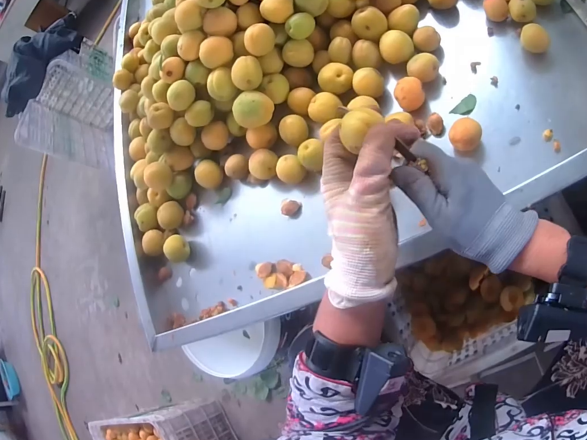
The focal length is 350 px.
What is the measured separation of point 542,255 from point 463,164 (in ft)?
0.315

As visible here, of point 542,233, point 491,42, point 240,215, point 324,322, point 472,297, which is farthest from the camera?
point 472,297

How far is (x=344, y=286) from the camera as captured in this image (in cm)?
27.0

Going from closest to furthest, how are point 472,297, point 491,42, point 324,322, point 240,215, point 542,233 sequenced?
point 542,233 → point 324,322 → point 491,42 → point 240,215 → point 472,297

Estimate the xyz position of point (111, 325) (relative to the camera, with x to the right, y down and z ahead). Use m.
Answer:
(-0.756, 0.438, 1.246)

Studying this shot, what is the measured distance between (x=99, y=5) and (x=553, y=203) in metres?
2.557

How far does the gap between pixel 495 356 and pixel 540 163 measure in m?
0.292

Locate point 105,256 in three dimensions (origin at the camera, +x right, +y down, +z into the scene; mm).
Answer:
(-793, 168, 1304)

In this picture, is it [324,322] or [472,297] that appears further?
[472,297]

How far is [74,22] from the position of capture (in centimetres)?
201.5

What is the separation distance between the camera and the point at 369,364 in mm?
261

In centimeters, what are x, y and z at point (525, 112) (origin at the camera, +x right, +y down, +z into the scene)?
(27.9, -12.8, 34.1)

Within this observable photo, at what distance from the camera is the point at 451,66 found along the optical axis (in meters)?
0.396

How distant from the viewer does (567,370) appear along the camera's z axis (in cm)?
27.6

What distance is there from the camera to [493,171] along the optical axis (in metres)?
0.354

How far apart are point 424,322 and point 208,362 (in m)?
0.454

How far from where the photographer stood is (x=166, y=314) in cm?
57.0

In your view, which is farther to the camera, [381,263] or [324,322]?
[324,322]

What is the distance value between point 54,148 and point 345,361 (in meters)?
1.195

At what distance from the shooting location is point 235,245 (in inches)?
20.28

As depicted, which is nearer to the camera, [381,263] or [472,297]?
[381,263]

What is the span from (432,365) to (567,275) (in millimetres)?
416

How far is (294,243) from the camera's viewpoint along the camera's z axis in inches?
18.85
